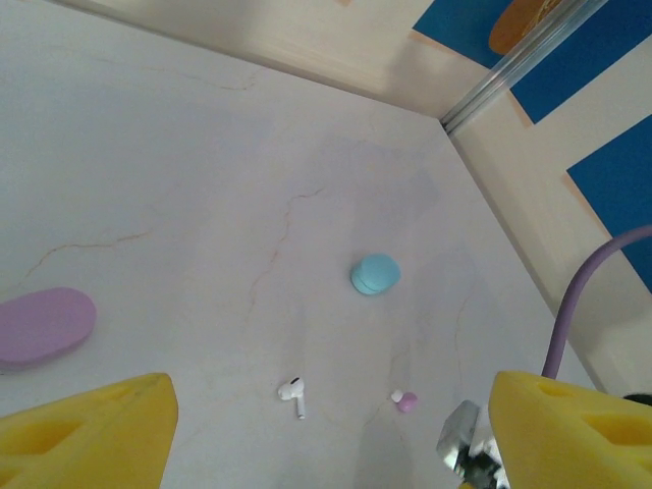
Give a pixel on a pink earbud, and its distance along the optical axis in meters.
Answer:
[405, 400], 0.386 meters

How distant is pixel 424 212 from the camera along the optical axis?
61.1cm

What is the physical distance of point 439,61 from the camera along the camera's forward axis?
28.64 inches

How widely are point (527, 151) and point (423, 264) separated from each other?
0.42 m

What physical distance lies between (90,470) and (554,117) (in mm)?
867

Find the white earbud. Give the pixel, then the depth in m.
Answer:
[293, 392], 0.331 m

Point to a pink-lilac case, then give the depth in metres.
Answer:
[41, 326], 0.239 metres

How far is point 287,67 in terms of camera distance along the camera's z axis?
62.1 centimetres

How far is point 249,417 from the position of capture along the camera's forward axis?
305mm

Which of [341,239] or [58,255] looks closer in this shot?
[58,255]

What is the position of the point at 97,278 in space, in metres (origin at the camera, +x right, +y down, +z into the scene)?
(-0.170, 0.026, 0.295)

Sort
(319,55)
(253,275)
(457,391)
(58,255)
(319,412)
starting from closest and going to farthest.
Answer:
(58,255) → (319,412) → (253,275) → (457,391) → (319,55)

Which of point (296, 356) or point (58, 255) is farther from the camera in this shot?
point (296, 356)

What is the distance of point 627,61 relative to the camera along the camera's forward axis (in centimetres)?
65.8

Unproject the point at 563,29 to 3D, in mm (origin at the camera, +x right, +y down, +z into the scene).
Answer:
(429, -389, 717)

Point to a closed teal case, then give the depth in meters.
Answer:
(375, 274), 0.435 meters

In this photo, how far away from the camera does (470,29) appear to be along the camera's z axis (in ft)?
2.23

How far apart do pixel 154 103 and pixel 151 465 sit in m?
0.41

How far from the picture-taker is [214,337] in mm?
323

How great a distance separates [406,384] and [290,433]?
14.7cm

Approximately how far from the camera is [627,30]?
0.66 m
